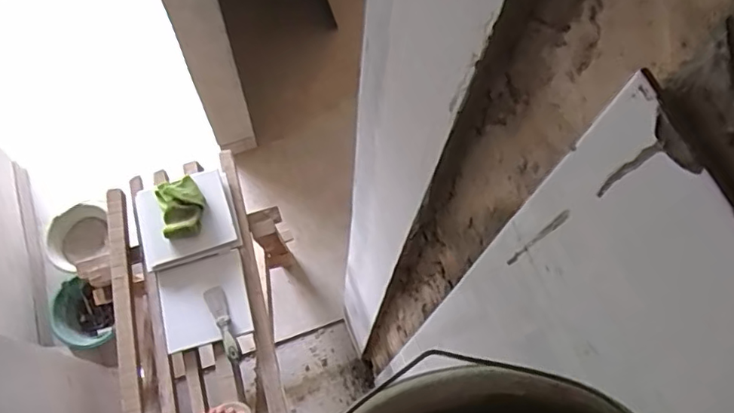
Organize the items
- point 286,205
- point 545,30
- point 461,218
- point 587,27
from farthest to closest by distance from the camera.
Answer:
point 286,205 → point 461,218 → point 545,30 → point 587,27

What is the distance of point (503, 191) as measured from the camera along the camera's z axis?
1.623 ft

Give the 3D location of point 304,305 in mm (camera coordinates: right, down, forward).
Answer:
(-233, 364, 2081)

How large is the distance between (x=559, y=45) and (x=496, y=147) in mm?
138

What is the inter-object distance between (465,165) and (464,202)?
5.0cm

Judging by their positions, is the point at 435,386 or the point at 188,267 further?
the point at 188,267

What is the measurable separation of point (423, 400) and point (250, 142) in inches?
79.86

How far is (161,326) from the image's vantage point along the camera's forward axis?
4.251ft

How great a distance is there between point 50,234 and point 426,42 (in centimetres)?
181.9

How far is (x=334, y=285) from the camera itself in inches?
90.56

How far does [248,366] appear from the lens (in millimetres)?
2060

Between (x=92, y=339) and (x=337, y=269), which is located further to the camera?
(x=337, y=269)

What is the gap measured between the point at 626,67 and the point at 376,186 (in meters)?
0.580

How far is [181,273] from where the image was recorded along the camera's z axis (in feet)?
4.199

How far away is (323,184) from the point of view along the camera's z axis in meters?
2.342

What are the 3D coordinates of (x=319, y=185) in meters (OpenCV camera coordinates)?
(-0.200, -0.089, 2.346)

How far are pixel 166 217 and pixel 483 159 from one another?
0.939m

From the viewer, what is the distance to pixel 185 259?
4.194 ft

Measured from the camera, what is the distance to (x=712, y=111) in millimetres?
260

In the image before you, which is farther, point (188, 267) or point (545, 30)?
point (188, 267)

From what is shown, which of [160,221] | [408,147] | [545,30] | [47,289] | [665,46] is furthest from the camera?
[47,289]

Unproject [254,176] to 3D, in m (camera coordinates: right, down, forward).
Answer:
(-0.453, -0.119, 2.253)

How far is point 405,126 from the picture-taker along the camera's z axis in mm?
699
